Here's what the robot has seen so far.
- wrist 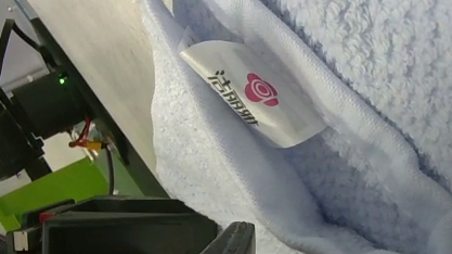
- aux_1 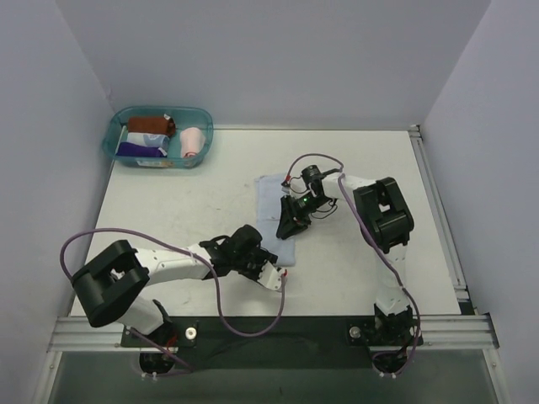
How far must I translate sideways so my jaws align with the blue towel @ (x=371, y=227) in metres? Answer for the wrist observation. The lateral move that lines the hand up with the blue towel @ (x=371, y=227) is 0.026 meters to the right.
